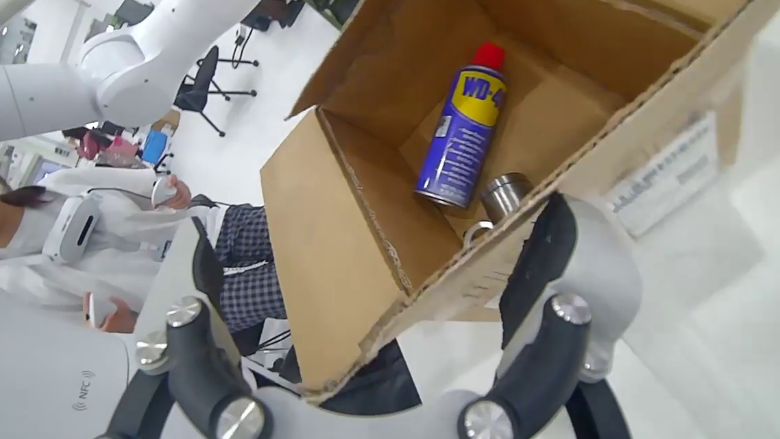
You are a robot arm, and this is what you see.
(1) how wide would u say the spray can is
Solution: 6.2 centimeters
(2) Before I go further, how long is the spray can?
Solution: 19.7 centimeters
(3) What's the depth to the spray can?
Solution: 36.8 centimeters
